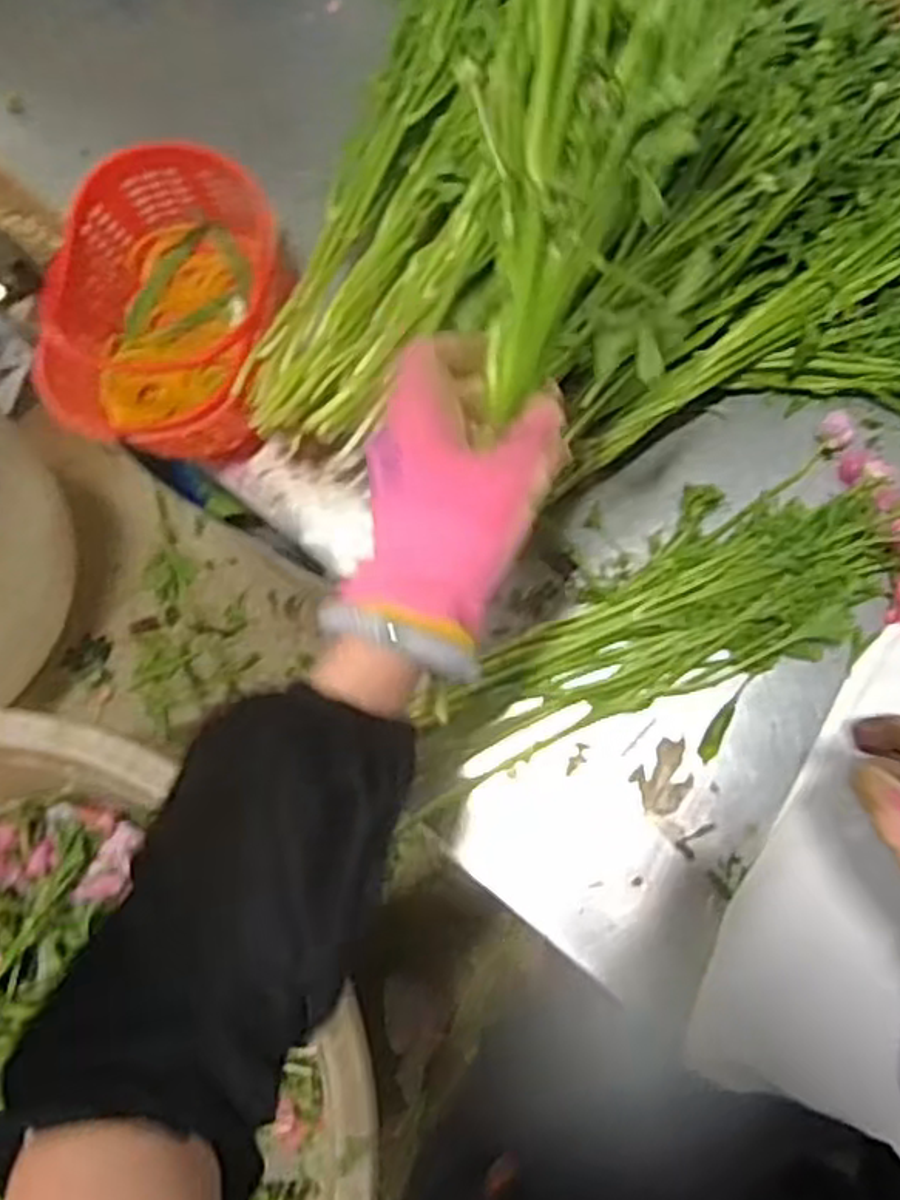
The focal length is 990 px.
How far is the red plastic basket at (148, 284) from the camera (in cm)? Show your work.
Endpoints: (162, 142), (164, 460)
Physical size: about 21.5 cm
Size in the image = sqrt((164 - 162)^2 + (460 - 142)^2) = 318 px
Depth = focal length * physical size / size in the image = 990 * 21.5 / 318 = 66.9 cm
